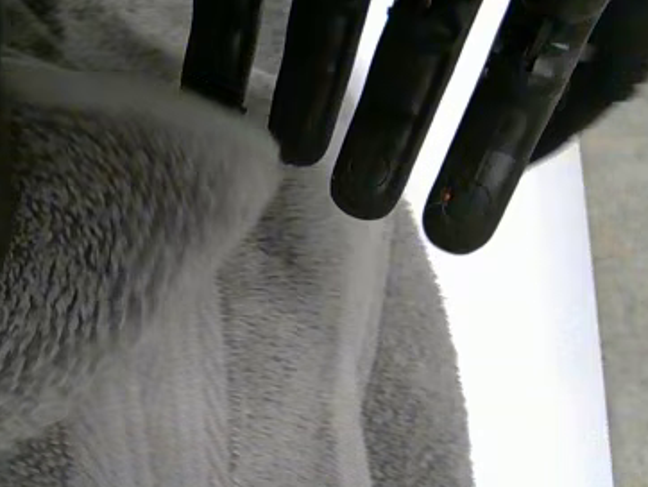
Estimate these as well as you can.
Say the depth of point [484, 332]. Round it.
Somewhere near 45 cm.
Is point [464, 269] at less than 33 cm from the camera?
Nope.
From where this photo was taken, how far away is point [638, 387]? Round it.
Somewhere near 66 cm.
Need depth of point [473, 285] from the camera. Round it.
That's 46 cm.
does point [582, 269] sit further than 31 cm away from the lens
Yep.
